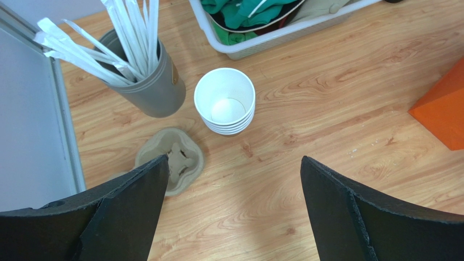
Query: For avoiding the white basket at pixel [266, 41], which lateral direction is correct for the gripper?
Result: left
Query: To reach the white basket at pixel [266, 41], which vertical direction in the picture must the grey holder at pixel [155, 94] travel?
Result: up
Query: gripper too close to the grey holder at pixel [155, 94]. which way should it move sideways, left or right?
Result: right
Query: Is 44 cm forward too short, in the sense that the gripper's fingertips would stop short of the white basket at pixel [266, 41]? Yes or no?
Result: no
